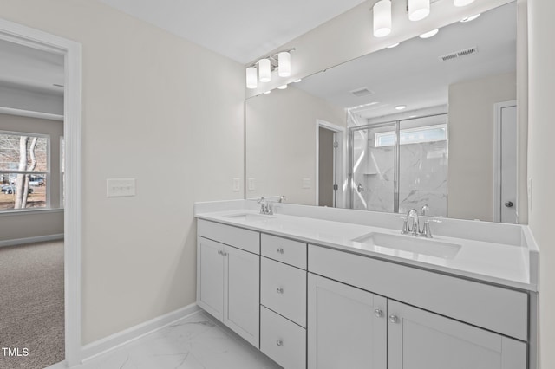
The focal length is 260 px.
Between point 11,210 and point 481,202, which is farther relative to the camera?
point 11,210

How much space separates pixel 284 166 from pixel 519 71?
62.1 inches

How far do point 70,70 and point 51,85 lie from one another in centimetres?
296

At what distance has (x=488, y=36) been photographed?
1286 mm

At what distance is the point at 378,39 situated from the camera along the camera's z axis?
65.9 inches

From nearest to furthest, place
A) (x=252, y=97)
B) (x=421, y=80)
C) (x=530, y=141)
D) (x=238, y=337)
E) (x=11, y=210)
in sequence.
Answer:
(x=530, y=141)
(x=421, y=80)
(x=238, y=337)
(x=252, y=97)
(x=11, y=210)

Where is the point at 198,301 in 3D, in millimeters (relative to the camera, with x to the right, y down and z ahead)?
(-672, 987, 2209)

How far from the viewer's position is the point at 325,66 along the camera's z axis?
1967 mm

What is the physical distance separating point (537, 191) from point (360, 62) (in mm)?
1335

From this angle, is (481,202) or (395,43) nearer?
(481,202)

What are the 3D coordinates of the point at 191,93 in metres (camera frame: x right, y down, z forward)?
(-0.73, -0.77, 2.20)

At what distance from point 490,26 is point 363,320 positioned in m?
1.53

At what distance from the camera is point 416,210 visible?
5.02ft

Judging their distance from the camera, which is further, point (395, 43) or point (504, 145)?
point (395, 43)

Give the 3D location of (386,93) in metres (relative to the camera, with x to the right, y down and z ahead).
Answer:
(0.71, -0.60, 1.70)

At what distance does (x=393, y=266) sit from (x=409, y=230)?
1.69ft

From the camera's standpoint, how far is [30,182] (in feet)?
15.3

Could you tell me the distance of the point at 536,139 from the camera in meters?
0.79

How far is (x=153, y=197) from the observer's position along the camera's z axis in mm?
1992

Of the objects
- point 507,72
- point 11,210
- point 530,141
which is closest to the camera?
point 530,141

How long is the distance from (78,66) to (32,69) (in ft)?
7.66

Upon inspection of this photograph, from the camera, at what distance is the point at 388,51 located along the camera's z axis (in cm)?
163

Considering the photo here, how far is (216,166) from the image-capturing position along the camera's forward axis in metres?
2.40
